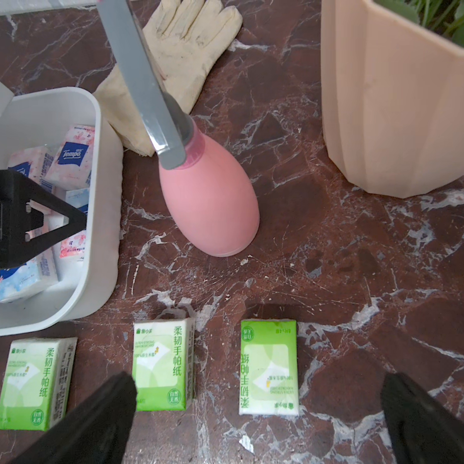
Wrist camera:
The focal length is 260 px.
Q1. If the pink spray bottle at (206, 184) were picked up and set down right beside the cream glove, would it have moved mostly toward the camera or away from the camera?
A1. away from the camera

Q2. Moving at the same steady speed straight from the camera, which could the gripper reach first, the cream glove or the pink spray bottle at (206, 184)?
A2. the pink spray bottle

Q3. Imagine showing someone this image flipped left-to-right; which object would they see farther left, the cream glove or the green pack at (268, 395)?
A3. the green pack

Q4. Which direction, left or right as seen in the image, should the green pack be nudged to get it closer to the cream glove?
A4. left

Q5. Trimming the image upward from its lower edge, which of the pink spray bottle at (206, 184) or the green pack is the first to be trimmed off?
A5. the green pack

